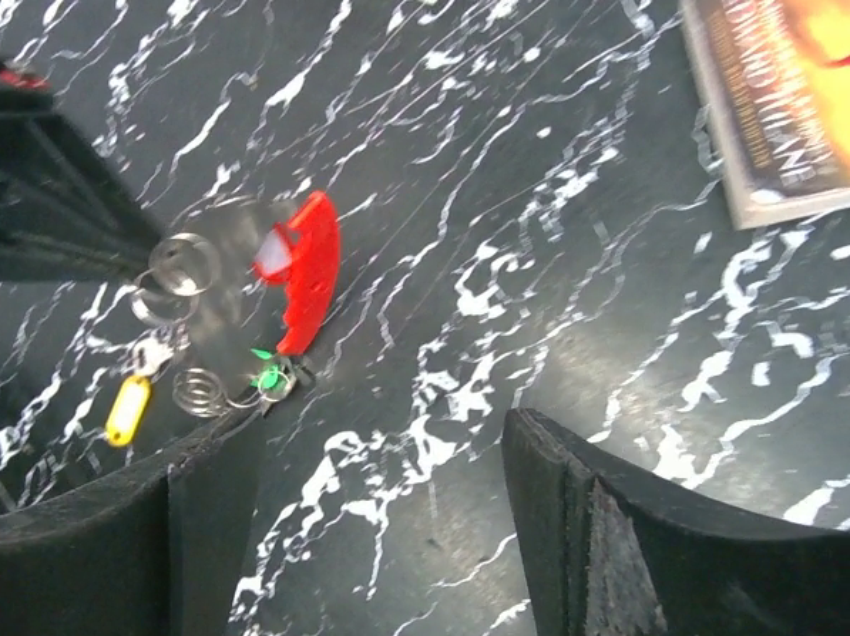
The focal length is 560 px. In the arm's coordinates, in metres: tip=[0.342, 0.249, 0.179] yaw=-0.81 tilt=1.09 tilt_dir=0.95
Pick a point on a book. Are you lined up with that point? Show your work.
Book: pixel (769, 57)
Spot straight below the gripper: (472, 429)
Offset right in the image ≈ 0.151 m
Offset up in the image ≈ 0.171 m
Image right, in the arm's axes = (cos(yaw), sin(yaw)) = (cos(-0.81), sin(-0.81)) = (0.689, -0.724)
Image up, in the arm's axes = (-sin(yaw), cos(yaw)) = (0.724, 0.689)
Move = offset right × image right + offset up × image up = 0.151 × (0.689, -0.724) + 0.171 × (0.724, 0.689) = (0.228, 0.008) m
New position = tip + move = (0.342, 0.249) + (0.228, 0.008) = (0.570, 0.257) m
Distance to move = √(0.228² + 0.008²) = 0.228 m
Lined up (within 0.02 m)? 0.228 ≥ 0.02, so no
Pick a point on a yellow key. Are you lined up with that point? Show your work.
Yellow key: pixel (133, 397)
Spot straight below the gripper: (472, 429)
Offset right in the image ≈ -0.222 m
Offset up in the image ≈ 0.022 m
Image right, in the arm's axes = (cos(yaw), sin(yaw)) = (cos(-0.81), sin(-0.81)) = (0.689, -0.724)
Image up, in the arm's axes = (-sin(yaw), cos(yaw)) = (0.724, 0.689)
Move = offset right × image right + offset up × image up = -0.222 × (0.689, -0.724) + 0.022 × (0.724, 0.689) = (-0.137, 0.176) m
New position = tip + move = (0.342, 0.249) + (-0.137, 0.176) = (0.205, 0.425) m
Distance to move = √((-0.137)² + 0.176²) = 0.223 m
Lined up (within 0.02 m)? 0.223 ≥ 0.02, so no
